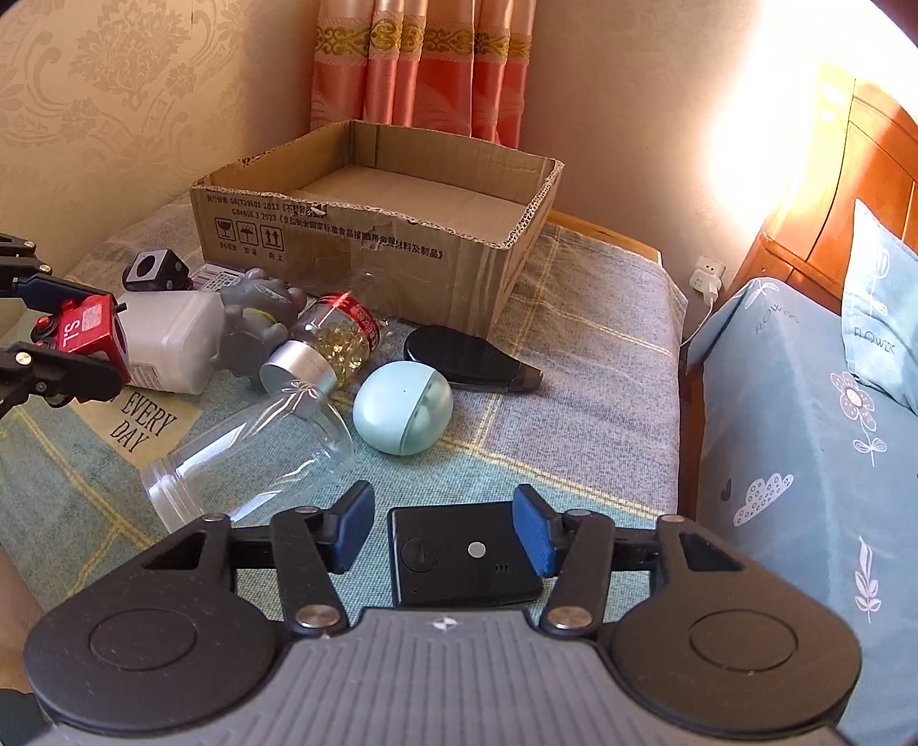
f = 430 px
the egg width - 50 mm
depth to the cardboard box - 385 mm
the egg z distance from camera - 217 mm
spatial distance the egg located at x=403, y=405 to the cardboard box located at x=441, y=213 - 245 mm
